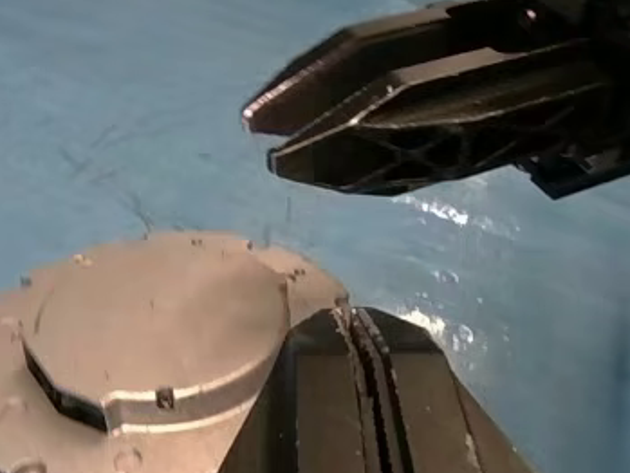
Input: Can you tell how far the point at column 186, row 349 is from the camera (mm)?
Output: Close to 142 mm.
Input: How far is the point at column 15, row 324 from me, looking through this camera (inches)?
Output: Somewhere near 6.0 in.
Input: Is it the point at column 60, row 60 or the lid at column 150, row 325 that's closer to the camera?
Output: The lid at column 150, row 325, it seems.
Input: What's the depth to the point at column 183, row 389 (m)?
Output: That's 0.133 m.
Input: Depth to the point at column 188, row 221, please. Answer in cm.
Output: The camera is 28.3 cm from the point at column 188, row 221.
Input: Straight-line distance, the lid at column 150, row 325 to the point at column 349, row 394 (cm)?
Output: Approximately 8.2 cm.
